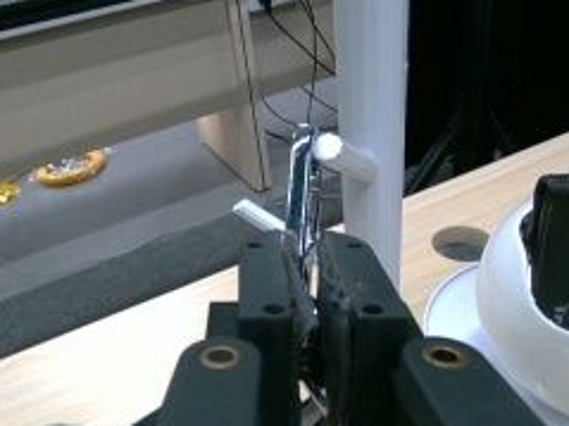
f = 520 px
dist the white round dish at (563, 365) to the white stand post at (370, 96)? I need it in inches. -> Around 6.2 in, point to point.
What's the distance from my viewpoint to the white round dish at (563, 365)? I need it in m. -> Looks like 0.232 m.
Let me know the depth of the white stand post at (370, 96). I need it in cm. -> 16.7 cm from the camera.
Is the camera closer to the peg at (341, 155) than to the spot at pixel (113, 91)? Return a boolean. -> true
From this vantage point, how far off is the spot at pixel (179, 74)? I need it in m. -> 1.468 m, roughly.
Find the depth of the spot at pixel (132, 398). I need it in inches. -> About 13.0 in.
